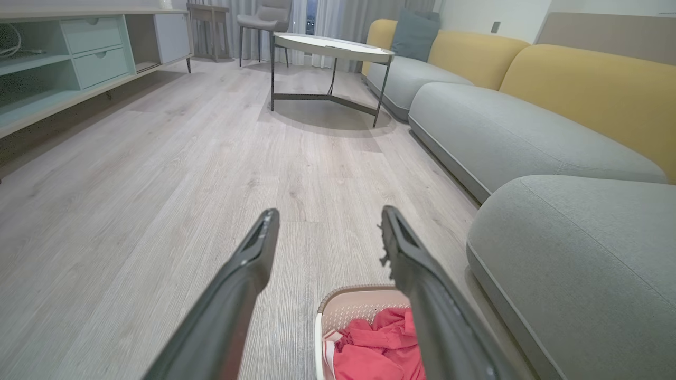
Prompt: Answer this for the image: the pale green media cabinet at (64, 58) closer to the camera than the chair at (264, 18)?
Response: yes

Prompt: Does the basket at (348, 309) sit beyond the 30 cm mark from the camera?
Response: yes

Prompt: What's the camera's distance to the point at (466, 183)? Answer in a sentence.
Response: From where the picture was taken, the point at (466, 183) is about 112 cm away.

Prompt: How far does the chair at (264, 18) sit from the basket at (348, 309)? Answer in a sentence.
Response: The vector from the basket at (348, 309) to the chair at (264, 18) has a length of 341 cm.

Prompt: what is distance of the point at (539, 17) to the camera
Answer in a sentence.
Response: The distance between the lens and the point at (539, 17) is 190 cm.

Prompt: what depth is the point at (393, 84) at
Answer in a sentence.
Response: In camera coordinates, the point at (393, 84) has a depth of 204 cm.

Prompt: Say the depth of the point at (169, 46). Answer in a sentence.
Response: From the lens, the point at (169, 46) is about 187 cm away.

